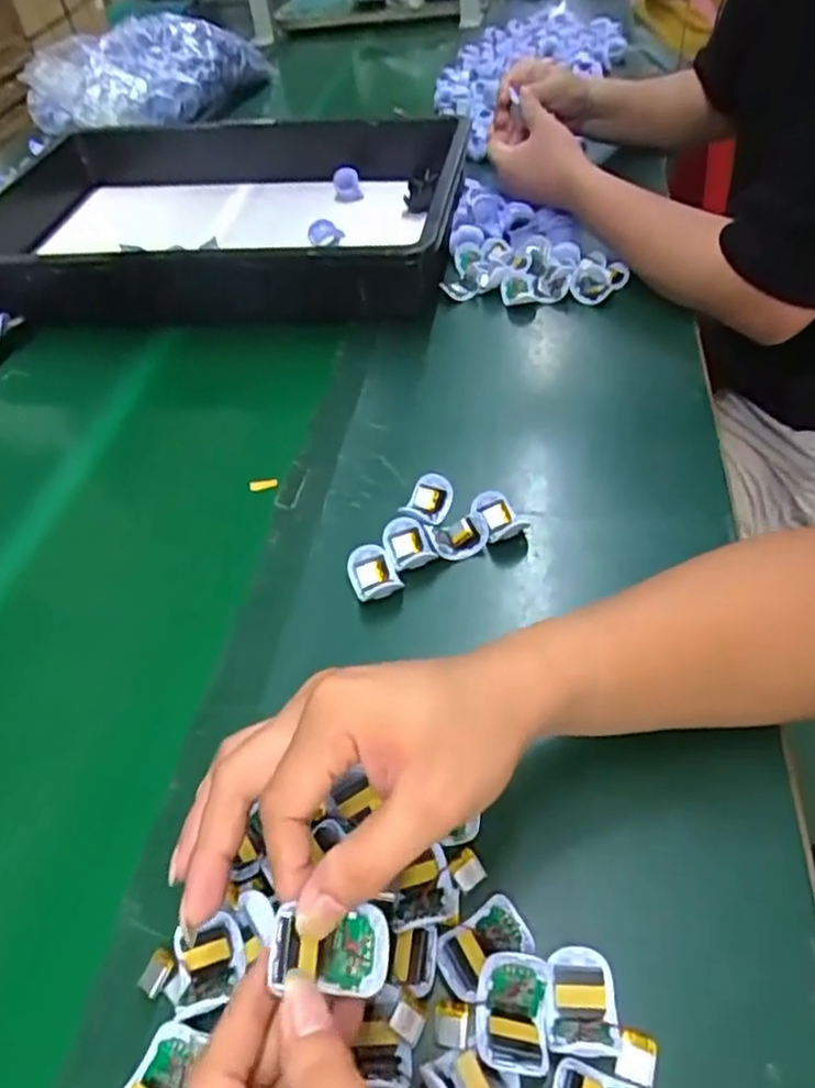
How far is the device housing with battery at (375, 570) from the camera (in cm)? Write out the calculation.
Edge pixels: (357, 547), (385, 598)
Actual size ≈ 3.9 cm
Apparent size = √((385 - 357)² + (598 - 547)²) = 58 px
Focal length ≈ 700 px
Depth = focal length · actual size / apparent size = 700 · 3.9 / 58 = 47.1 cm
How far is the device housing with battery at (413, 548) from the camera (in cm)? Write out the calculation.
Edge pixels: (396, 516), (420, 568)
Actual size ≈ 4.0 cm
Apparent size = √((420 - 396)² + (568 - 516)²) = 57 px
Depth = focal length · actual size / apparent size = 700 · 4.0 / 57 = 49.1 cm
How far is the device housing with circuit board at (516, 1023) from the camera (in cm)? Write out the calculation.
Edge pixels: (512, 953), (512, 1074)
Actual size ≈ 5.1 cm
Apparent size = 1074 - 953 = 121 px
Depth = focal length · actual size / apparent size = 700 · 5.1 / 121 = 29.5 cm
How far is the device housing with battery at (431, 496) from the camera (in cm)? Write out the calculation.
Edge pixels: (443, 476), (421, 518)
Actual size ≈ 3.5 cm
Apparent size = √((443 - 421)² + (518 - 476)²) = 47 px
Depth = focal length · actual size / apparent size = 700 · 3.5 / 47 = 52.1 cm
